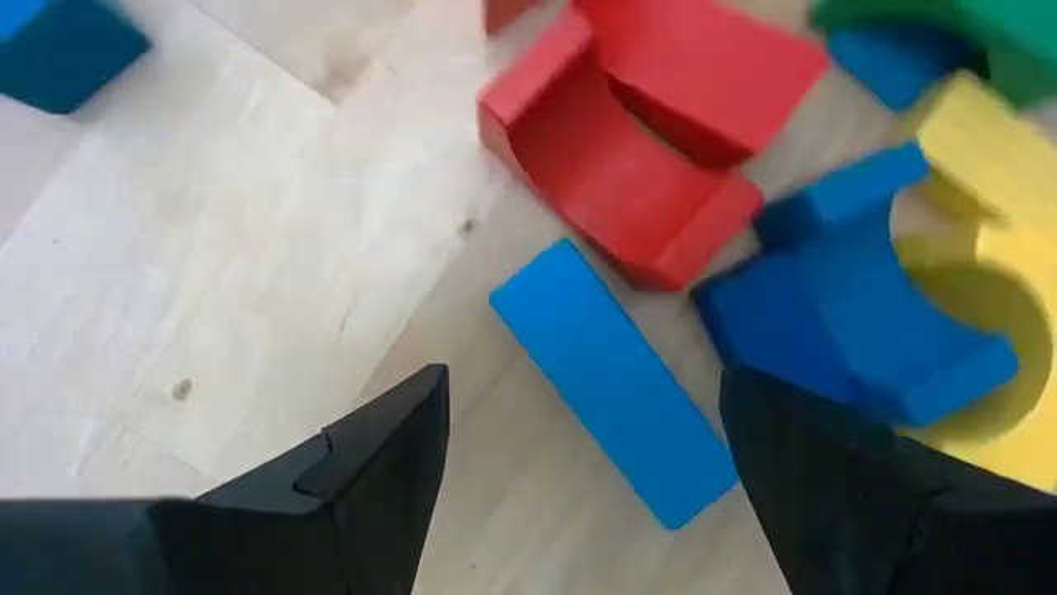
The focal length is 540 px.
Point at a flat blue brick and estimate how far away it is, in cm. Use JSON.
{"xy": [616, 384], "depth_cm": 12.5}
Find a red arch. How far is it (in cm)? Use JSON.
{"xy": [648, 146], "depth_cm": 12.8}
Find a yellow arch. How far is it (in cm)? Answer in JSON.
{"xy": [975, 250], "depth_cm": 12.0}
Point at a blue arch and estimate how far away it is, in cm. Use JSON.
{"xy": [853, 323], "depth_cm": 13.3}
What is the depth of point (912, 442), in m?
0.07
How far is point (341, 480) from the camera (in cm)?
6.3
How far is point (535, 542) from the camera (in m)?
0.14
